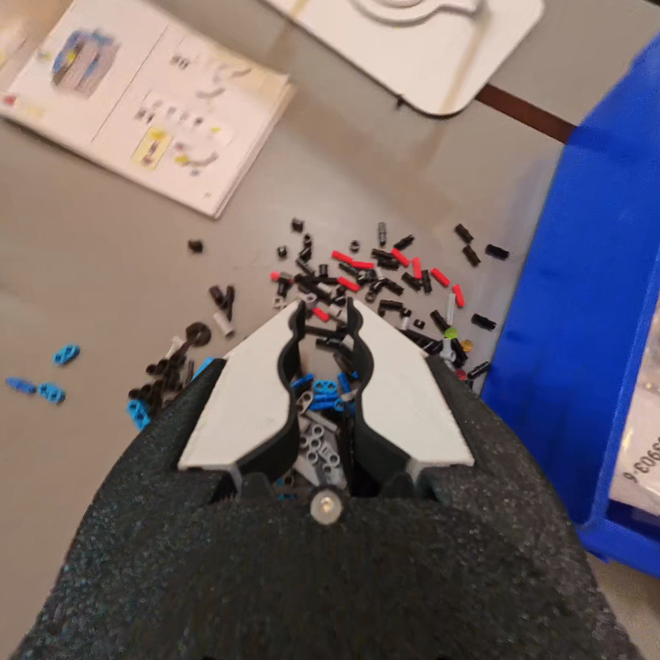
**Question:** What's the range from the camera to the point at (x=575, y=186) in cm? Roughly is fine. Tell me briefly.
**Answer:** Somewhere near 18 centimeters.

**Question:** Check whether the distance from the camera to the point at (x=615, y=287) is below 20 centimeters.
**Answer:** yes

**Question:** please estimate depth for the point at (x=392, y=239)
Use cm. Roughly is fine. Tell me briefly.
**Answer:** That's 21 centimeters.

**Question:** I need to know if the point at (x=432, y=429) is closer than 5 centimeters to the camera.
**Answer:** no

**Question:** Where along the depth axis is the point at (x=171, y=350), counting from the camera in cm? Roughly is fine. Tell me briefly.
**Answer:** Roughly 18 centimeters.

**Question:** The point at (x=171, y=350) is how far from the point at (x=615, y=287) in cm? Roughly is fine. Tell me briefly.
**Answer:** Around 23 centimeters.

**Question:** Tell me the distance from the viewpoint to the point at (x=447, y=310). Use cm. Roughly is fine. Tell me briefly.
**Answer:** Its depth is about 20 centimeters.

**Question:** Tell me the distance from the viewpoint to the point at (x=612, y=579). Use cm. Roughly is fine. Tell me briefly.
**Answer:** 18 centimeters, roughly.

